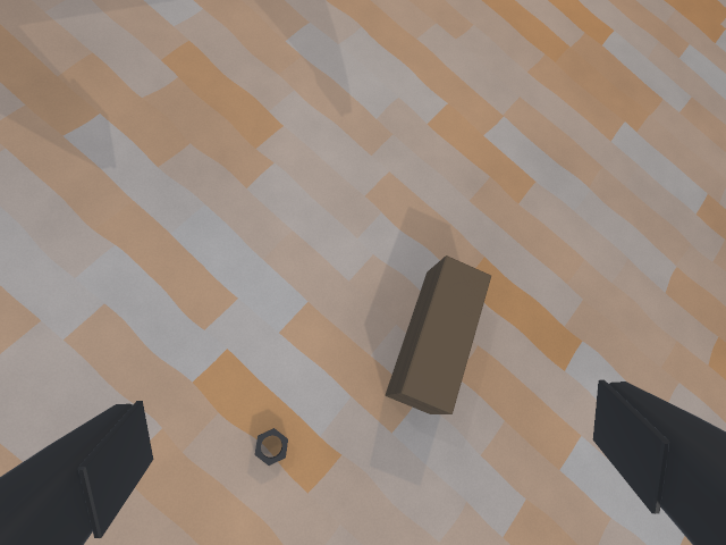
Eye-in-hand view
A straight line from the block at 439,337 to the nut at 277,457 would be 8cm long.
In this image, the depth of the block at 439,337 is roughly 20cm.
The distance from the camera to pixel 397,521 is 20cm.
